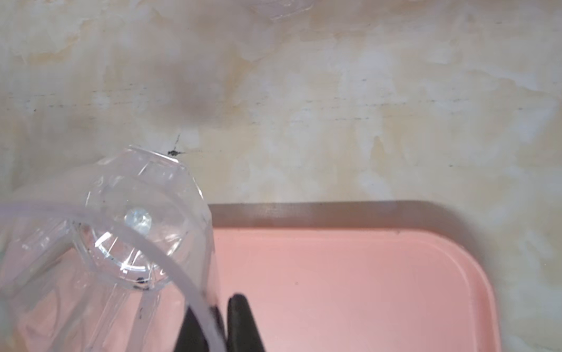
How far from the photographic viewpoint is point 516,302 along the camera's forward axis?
228mm

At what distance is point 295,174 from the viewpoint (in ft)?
0.791

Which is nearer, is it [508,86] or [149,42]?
[508,86]

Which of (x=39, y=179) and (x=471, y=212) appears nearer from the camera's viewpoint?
(x=471, y=212)

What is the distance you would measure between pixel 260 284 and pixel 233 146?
0.288ft

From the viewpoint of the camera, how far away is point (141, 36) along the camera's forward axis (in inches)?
9.80

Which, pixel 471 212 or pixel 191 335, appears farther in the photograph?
pixel 471 212

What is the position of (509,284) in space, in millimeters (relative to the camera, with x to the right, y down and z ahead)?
(119, 51, 228)

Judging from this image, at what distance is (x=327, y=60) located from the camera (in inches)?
8.98

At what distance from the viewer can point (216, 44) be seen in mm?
240

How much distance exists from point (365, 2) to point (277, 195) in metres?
0.128

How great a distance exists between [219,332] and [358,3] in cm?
20.1

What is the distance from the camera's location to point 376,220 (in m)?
0.235

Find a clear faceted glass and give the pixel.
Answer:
(78, 277)

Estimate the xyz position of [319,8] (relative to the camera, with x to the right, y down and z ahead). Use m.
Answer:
(0.025, -0.102, 0.225)

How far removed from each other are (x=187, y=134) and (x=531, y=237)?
0.209m

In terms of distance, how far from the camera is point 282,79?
9.24 inches

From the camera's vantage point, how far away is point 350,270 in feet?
0.783
